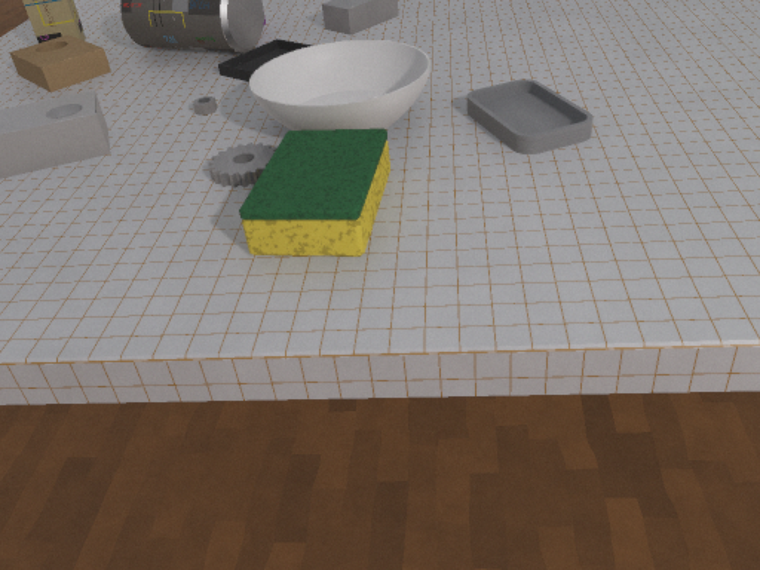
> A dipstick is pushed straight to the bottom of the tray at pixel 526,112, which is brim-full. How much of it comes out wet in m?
0.009 m
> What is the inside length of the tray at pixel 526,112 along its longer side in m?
0.082 m
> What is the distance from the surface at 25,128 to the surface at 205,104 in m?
0.128 m
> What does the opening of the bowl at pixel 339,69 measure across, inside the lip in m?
0.122 m
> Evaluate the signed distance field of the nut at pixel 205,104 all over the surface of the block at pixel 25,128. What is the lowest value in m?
0.066 m
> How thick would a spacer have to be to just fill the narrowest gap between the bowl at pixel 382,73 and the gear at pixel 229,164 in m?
0.017 m
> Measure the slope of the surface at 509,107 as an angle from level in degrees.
0°
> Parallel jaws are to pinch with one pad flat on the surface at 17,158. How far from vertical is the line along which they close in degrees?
90°
